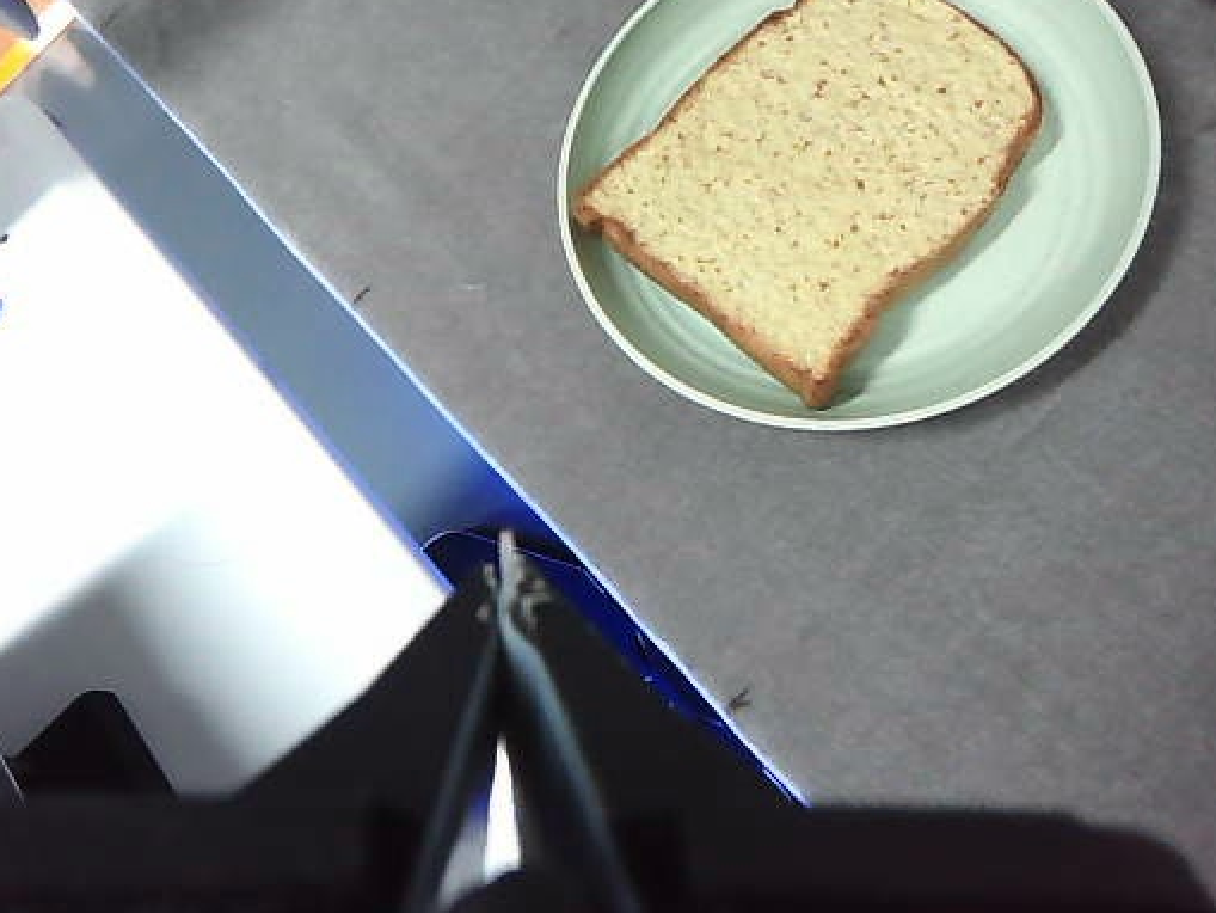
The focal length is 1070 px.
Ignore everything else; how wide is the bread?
0.140 m
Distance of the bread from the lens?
0.383 m
